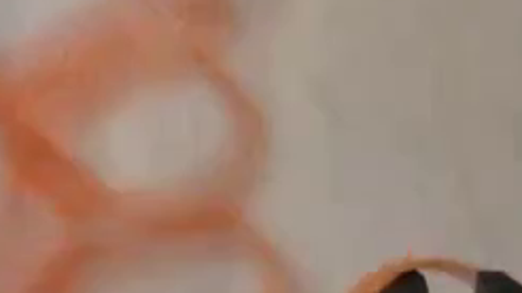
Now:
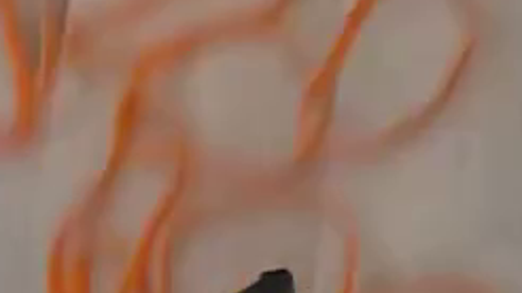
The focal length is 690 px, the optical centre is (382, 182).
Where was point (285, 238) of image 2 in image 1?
[195, 287]
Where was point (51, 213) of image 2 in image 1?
out of view
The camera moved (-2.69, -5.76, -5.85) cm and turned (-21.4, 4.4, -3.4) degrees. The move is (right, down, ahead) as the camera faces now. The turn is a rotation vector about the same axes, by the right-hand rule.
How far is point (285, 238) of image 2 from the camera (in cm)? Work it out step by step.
Same point in image 1: (195, 287)
Lens distortion: small
Without the rotation = (195, 287) rotated by (21.4, -4.4, 3.4) degrees = (134, 12)
Disparity in y = 12 - 238 = -226 px
Pixels from centre = 12 - 182 = -170 px
Depth = (focal length * move down - pixels from centre * move ahead) / disparity = (690 * (-5.76) - (-170) * (-5.85)) / (-226) = (-3974.4 - 994.5) / (-226) = -4968.9 / (-226) = 22.0 cm
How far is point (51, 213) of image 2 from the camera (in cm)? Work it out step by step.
Same point in image 1: out of view, so can't triangulate
Estimated depth ~ 23.1 cm
